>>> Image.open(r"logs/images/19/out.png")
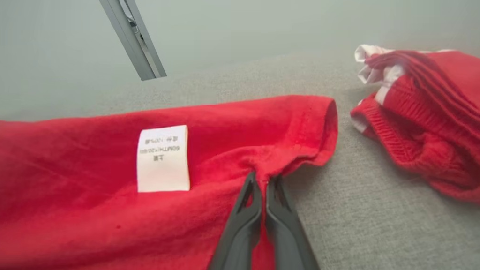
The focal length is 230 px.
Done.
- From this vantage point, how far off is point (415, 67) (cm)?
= 14.3
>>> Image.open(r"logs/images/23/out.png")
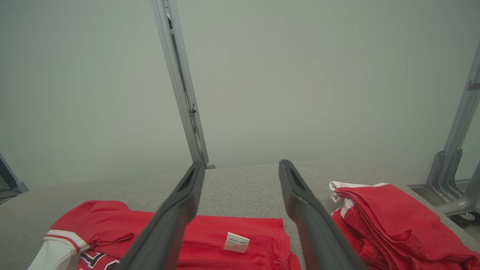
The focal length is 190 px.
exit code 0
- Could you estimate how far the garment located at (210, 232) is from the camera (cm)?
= 24.5
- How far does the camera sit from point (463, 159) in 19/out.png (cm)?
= 11.6
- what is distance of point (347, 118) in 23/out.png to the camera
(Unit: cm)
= 68.7
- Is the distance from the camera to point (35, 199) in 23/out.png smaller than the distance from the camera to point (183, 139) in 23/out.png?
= yes
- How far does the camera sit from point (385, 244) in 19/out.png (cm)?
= 11.5
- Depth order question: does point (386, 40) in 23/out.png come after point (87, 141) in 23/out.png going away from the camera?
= no
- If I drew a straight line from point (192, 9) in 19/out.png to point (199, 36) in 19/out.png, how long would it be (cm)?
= 6.0
